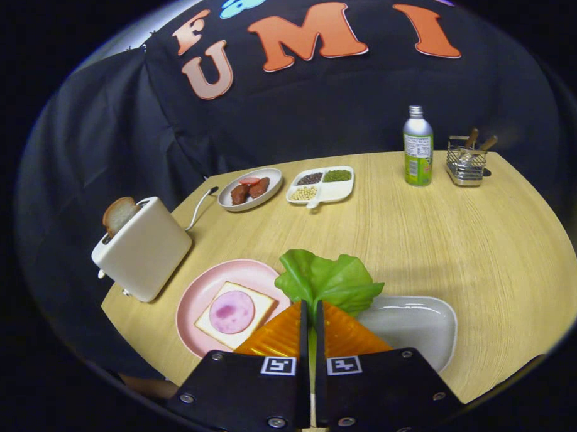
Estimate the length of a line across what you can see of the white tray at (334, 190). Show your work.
True span: about 15.9 cm
Edge pixels: (289, 187), (353, 182)
Apparent span = sqrt((353 - 289)^2 + (187 - 182)^2) = 64 px
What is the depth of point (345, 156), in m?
0.601
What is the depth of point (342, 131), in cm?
65.8
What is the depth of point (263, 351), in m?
0.076
